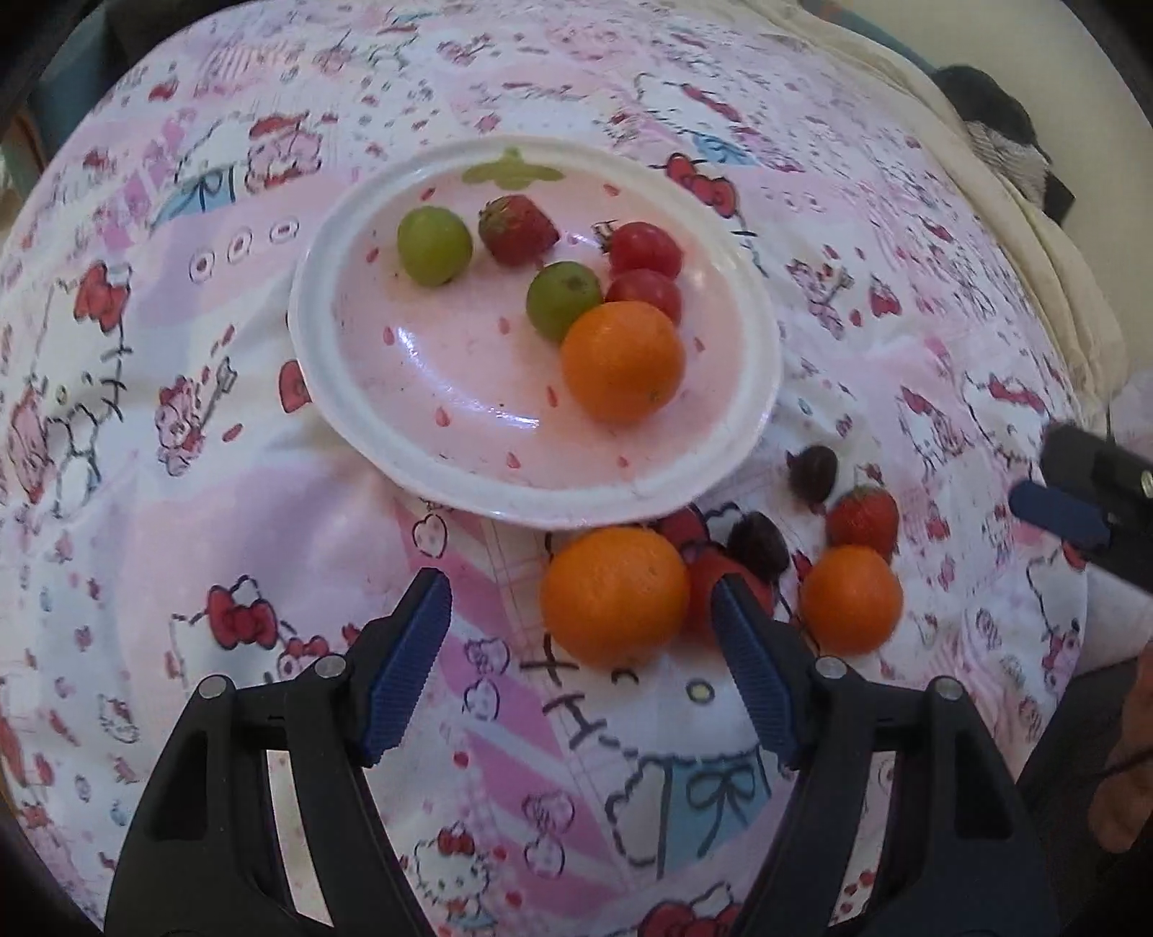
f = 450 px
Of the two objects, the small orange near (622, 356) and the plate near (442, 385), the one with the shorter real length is the small orange.
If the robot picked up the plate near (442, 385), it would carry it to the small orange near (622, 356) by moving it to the right in the frame.
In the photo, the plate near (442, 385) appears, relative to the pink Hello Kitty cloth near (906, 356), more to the left.
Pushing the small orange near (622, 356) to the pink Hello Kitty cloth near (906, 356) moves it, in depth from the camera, farther
